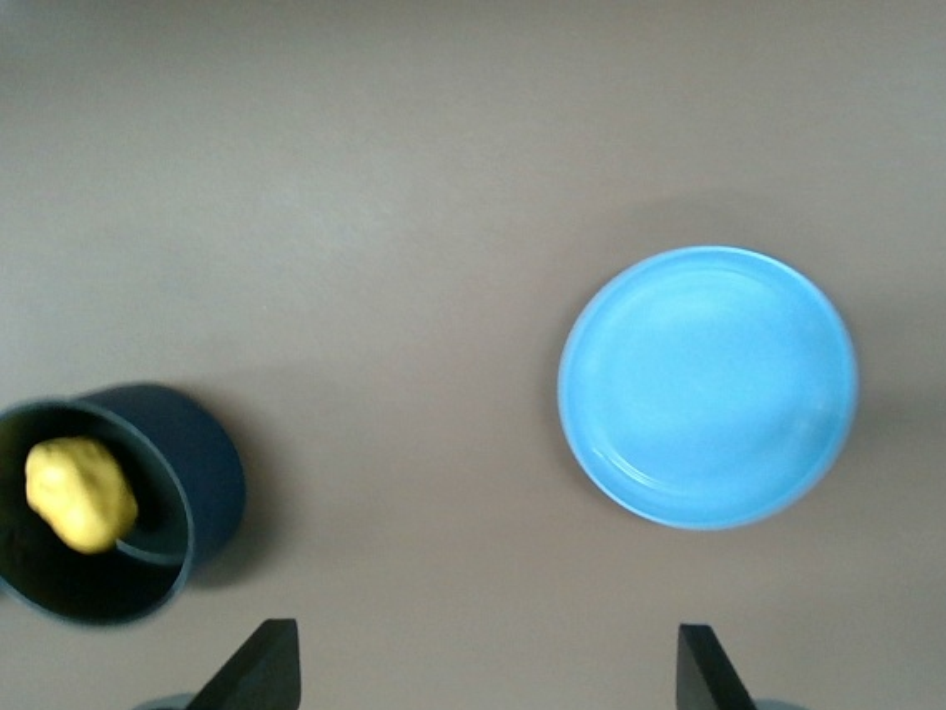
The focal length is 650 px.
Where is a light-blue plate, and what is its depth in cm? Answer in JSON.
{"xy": [707, 378], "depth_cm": 45.7}
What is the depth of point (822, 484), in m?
0.475
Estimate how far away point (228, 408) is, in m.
0.505
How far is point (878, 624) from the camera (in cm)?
49.6
